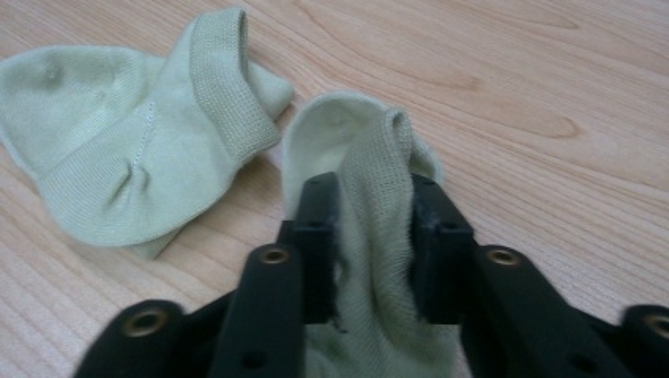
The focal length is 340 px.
(1) What's the depth to the surface at [269, 131]?
a. 0.200 meters
b. 0.107 meters
Solution: b. 0.107 meters
(2) the surface at [365, 178] vs the surface at [523, 33], which is further away
a. the surface at [365, 178]
b. the surface at [523, 33]
Solution: b. the surface at [523, 33]
(3) What depth does the camera see the surface at [532, 136] at?
a. 0.274 meters
b. 0.132 meters
Solution: b. 0.132 meters
(4) What depth does the camera see the surface at [60, 337] at?
a. 0.065 meters
b. 0.097 meters
Solution: b. 0.097 meters
